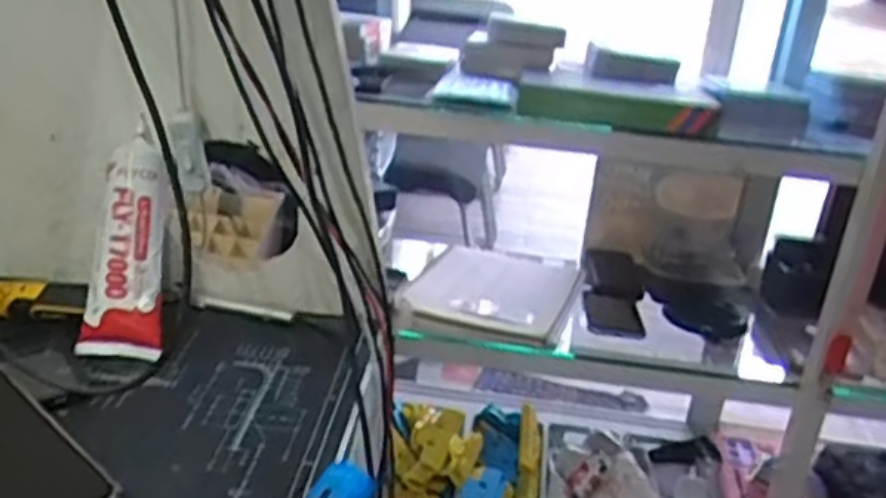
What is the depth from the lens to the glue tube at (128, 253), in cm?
60.8
